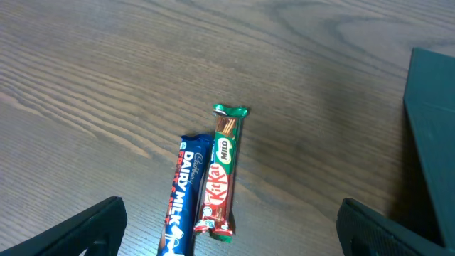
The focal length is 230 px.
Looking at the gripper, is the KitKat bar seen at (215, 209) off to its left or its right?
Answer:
left
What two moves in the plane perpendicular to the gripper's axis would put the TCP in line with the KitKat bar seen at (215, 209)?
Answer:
left: 13 mm, down: 101 mm
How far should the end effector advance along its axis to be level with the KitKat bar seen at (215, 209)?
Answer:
99 mm
